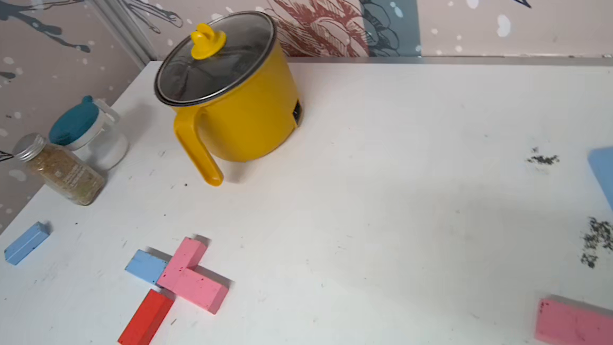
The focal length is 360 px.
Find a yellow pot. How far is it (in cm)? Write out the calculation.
Pixel: (223, 79)
Endpoints: (174, 122), (286, 65)
Size in the image = √((286 - 174)² + (122 - 65)²) = 126 px
Physical size ≈ 15.3 cm
Distance from the camera = focal length · physical size / size in the image = 360 · 15.3 / 126 = 43.7 cm
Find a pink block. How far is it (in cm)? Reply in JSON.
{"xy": [590, 333], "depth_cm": 26.9}
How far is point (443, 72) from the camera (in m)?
0.491
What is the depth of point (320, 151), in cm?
47.9
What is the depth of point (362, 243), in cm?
38.6
